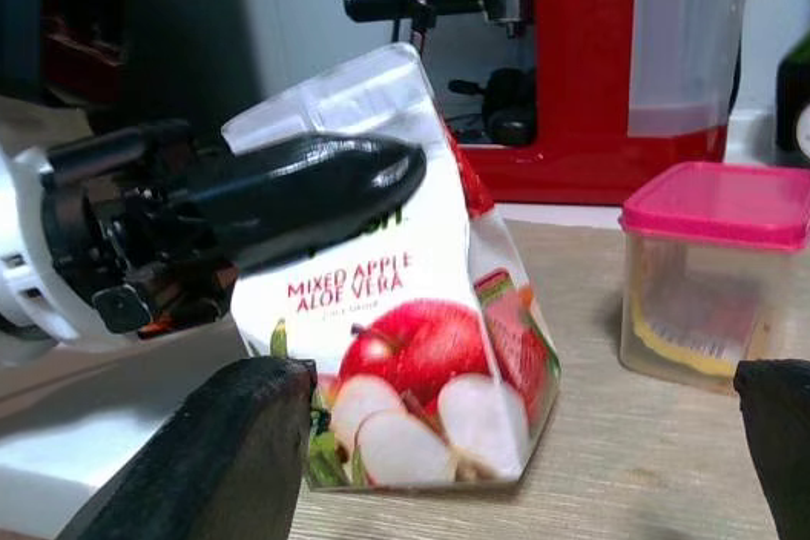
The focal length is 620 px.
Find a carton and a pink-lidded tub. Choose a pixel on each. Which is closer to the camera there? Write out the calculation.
Carton: pixel (428, 339), depth ≈ 16.2 cm
Pink-lidded tub: pixel (717, 276), depth ≈ 21.8 cm
Comparison: 16.2 < 21.8
Closer: carton
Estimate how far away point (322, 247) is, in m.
0.173
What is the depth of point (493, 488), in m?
0.178
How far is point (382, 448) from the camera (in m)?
0.171
